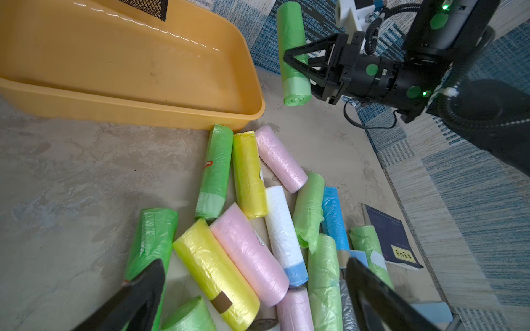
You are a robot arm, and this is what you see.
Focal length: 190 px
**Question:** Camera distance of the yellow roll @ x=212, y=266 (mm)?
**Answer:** 218

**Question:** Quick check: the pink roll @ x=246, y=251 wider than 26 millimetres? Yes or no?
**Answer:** Yes

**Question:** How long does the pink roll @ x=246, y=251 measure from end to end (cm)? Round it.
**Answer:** 13

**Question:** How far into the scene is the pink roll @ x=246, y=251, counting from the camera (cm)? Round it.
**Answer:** 24

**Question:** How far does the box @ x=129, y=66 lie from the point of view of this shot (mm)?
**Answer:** 310

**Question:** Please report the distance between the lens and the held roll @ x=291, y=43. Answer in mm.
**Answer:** 290

